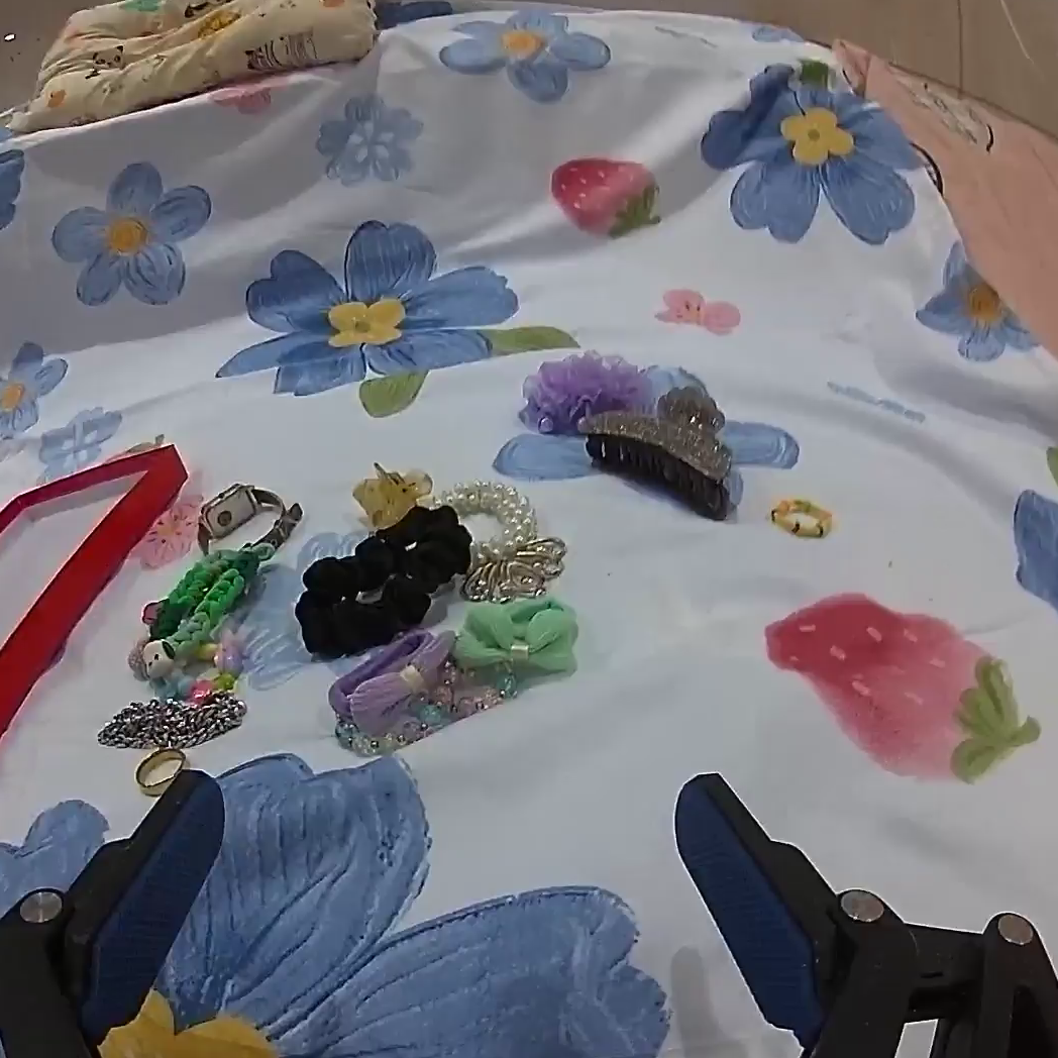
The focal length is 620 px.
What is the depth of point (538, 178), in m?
0.53
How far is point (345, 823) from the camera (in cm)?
18.6
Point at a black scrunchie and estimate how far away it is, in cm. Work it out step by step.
Position in the image: (412, 557)
Edges: (301, 629), (470, 537)
Apparent size = √((470 - 301)² + (629 - 537)²) = 192 px
Physical size ≈ 8.5 cm
Distance from the camera = focal length × physical size / apparent size = 620 × 8.5 / 192 = 27.4 cm
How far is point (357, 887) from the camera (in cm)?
17.4
